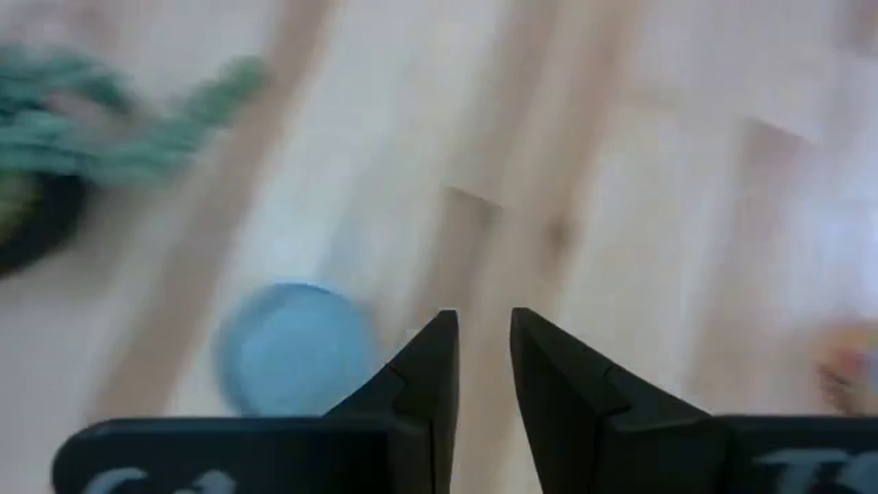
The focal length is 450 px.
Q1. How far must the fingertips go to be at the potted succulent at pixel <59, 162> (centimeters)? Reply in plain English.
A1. Right now, the potted succulent at pixel <59, 162> is 18.7 cm from the gripper tips.

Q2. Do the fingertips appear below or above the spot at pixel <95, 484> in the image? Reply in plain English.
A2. The fingertips appear above the spot at pixel <95, 484> in the image.

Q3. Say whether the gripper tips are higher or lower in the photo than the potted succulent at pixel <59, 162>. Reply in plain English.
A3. The gripper tips are lower in the photo.

